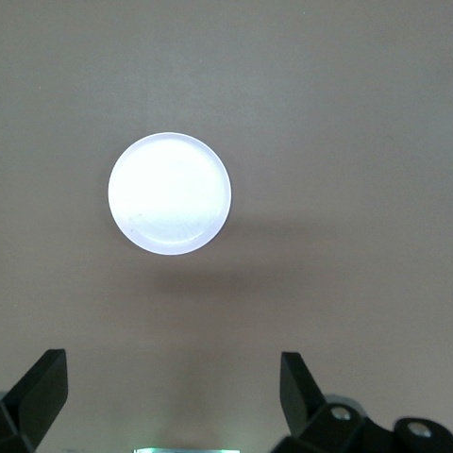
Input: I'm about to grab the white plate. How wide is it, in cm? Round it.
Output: Roughly 19 centimetres.
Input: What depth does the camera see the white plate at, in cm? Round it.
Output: Maybe 56 centimetres.
